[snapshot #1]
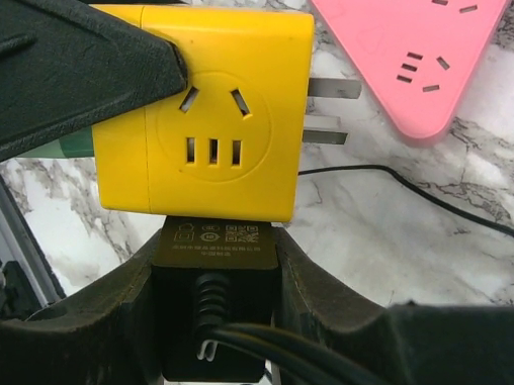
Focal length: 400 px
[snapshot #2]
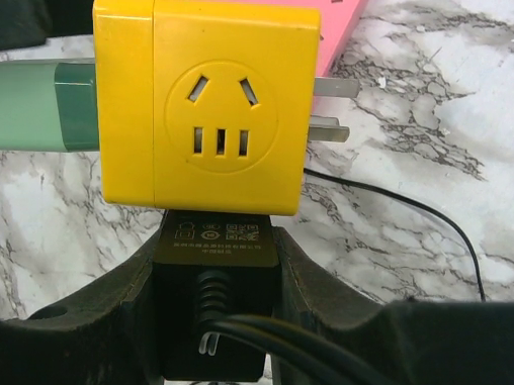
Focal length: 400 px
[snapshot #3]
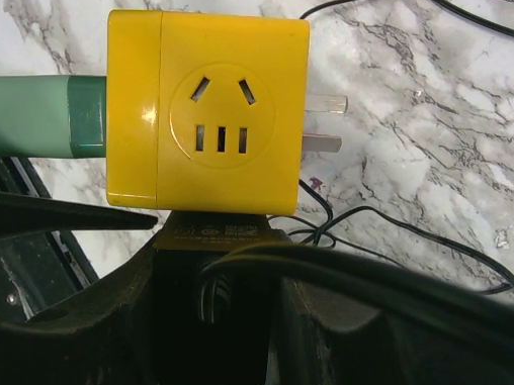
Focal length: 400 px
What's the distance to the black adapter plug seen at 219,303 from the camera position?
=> The black adapter plug seen at 219,303 sits 10.2 cm from the camera.
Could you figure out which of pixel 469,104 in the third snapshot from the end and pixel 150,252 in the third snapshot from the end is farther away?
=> For pixel 469,104 in the third snapshot from the end versus pixel 150,252 in the third snapshot from the end, the deeper object is pixel 469,104 in the third snapshot from the end.
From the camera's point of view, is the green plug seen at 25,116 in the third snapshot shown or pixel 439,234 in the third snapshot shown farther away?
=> For pixel 439,234 in the third snapshot shown versus the green plug seen at 25,116 in the third snapshot shown, the deeper object is pixel 439,234 in the third snapshot shown.
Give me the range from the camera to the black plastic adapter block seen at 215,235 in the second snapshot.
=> In camera coordinates, the black plastic adapter block seen at 215,235 in the second snapshot has a depth of 11.5 cm.
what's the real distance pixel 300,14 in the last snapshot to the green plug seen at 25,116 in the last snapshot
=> distance from pixel 300,14 in the last snapshot to the green plug seen at 25,116 in the last snapshot is roughly 21.1 cm
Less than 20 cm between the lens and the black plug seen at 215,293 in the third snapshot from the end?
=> yes
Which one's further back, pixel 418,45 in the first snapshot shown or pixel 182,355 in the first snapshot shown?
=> Between pixel 418,45 in the first snapshot shown and pixel 182,355 in the first snapshot shown, the one lying at greater depth is pixel 418,45 in the first snapshot shown.
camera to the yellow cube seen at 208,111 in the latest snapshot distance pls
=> From where the picture was taken, the yellow cube seen at 208,111 in the latest snapshot is about 11.4 cm away.
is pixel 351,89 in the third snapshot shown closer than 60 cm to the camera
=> yes
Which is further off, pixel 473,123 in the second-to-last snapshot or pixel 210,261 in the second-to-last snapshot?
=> In terms of distance to the camera, between pixel 473,123 in the second-to-last snapshot and pixel 210,261 in the second-to-last snapshot the larger belongs to pixel 473,123 in the second-to-last snapshot.
